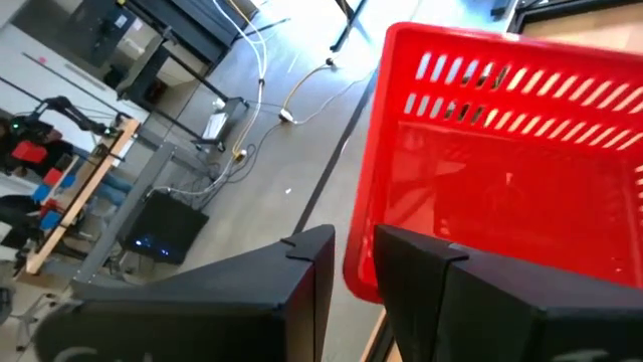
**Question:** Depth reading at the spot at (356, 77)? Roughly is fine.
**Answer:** Approximately 8 ft.

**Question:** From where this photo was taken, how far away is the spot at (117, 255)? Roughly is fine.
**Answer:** Approximately 8 ft.

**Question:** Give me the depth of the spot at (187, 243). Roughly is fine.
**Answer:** Approximately 8 ft.

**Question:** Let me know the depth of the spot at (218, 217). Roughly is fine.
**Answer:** Approximately 8 ft.

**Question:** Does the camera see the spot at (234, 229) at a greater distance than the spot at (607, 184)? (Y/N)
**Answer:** Y.

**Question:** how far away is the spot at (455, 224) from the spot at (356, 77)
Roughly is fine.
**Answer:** Approximately 8 ft.

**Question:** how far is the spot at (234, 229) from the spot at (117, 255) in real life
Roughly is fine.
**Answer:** Approximately 3 ft.

